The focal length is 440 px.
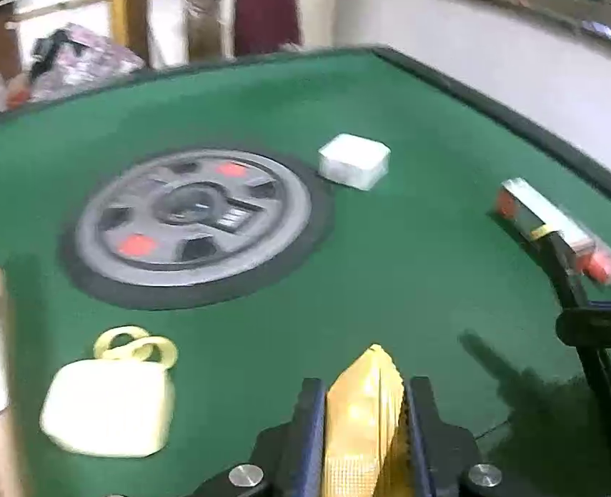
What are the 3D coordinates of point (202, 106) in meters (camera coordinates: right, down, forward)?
(-0.134, -0.180, 0.533)

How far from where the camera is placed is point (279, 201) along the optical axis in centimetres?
35.9

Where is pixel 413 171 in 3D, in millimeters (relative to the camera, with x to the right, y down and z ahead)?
(101, -73, 403)

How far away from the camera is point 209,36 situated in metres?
1.175

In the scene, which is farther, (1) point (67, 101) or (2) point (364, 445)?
(1) point (67, 101)

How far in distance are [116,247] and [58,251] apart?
5.3 centimetres

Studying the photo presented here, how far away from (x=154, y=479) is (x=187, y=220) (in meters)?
0.205

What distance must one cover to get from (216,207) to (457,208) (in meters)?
0.200

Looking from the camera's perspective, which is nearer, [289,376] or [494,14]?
[289,376]

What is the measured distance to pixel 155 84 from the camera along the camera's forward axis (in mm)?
617

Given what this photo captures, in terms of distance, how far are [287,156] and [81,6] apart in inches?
75.83

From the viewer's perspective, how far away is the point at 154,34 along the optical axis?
186.3cm

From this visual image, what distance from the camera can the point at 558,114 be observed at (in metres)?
1.105

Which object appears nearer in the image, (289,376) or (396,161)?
(289,376)

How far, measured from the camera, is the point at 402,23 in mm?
1603

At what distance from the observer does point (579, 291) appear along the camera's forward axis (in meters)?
0.190

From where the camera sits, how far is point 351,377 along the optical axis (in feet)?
0.373
